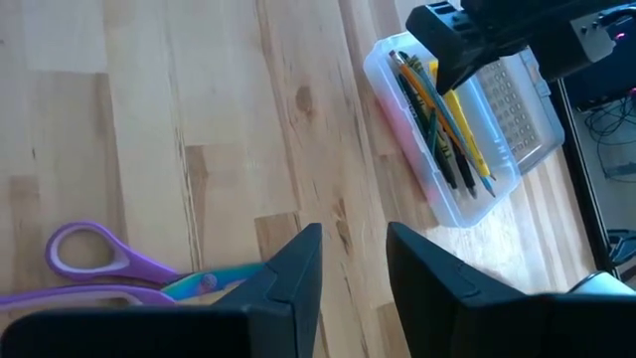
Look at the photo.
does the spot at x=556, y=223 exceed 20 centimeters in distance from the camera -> yes
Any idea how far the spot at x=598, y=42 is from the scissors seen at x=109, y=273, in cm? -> 38.5 centimeters
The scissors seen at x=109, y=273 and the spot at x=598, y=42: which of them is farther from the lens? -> the spot at x=598, y=42
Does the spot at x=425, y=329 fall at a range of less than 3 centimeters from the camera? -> no
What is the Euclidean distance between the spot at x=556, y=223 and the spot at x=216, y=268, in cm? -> 50.2 centimeters
